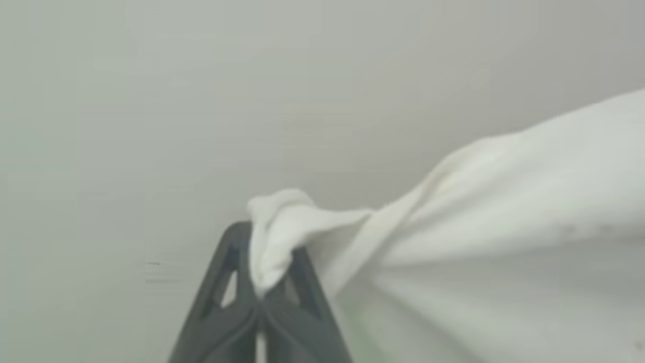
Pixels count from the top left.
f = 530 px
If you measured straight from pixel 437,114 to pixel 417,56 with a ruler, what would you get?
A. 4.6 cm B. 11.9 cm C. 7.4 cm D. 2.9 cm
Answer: A.
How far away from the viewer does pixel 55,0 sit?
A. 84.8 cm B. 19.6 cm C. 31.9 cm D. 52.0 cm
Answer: C.
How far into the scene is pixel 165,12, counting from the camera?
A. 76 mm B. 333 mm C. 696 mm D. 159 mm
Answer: B.
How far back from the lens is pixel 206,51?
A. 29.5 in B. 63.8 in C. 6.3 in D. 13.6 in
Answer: D.
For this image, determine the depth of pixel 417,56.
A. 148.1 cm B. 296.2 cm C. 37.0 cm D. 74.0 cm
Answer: C.
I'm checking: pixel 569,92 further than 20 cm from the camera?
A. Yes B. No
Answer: A.
